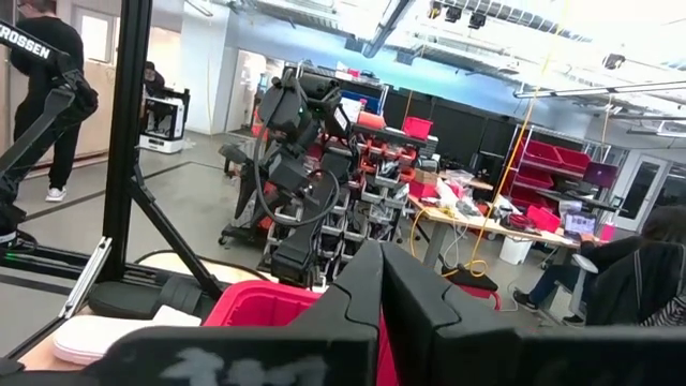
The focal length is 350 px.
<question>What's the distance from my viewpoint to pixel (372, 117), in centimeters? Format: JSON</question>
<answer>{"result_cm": 226.3}</answer>
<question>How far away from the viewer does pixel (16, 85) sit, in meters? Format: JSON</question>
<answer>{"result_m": 2.294}</answer>
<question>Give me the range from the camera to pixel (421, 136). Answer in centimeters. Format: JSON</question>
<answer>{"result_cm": 225.8}</answer>
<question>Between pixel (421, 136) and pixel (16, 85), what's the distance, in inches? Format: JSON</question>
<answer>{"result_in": 106.8}</answer>
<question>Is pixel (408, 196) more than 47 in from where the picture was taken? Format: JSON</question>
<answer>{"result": true}</answer>
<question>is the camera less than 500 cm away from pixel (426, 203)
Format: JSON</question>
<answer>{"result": true}</answer>
